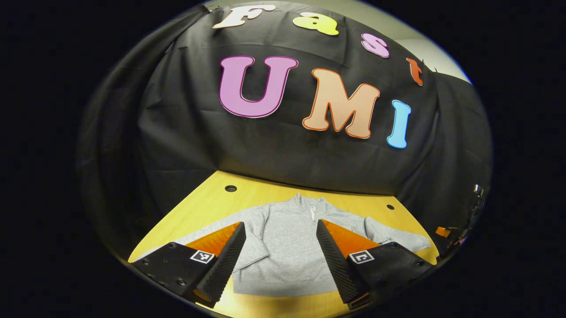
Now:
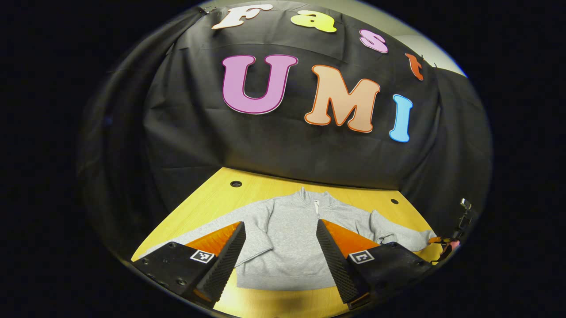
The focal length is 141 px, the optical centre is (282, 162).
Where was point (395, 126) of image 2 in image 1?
[392, 132]
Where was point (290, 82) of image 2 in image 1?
[289, 85]
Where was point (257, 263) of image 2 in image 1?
[253, 269]
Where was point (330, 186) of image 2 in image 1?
[325, 192]
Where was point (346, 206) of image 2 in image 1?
[343, 213]
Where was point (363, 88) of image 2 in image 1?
[362, 93]
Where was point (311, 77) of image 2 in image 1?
[310, 81]
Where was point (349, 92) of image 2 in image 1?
[348, 96]
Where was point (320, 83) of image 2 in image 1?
[319, 87]
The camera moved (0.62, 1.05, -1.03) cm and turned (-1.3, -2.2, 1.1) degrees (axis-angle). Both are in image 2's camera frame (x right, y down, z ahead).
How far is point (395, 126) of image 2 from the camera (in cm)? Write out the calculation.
Match in image 1: (392, 132)
Lens distortion: too large to triangulate
Estimated depth ≈ 51.1 cm
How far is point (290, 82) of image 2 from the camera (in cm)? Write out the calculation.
Match in image 1: (289, 85)
Lens distortion: too large to triangulate
Estimated depth ≈ 46.6 cm
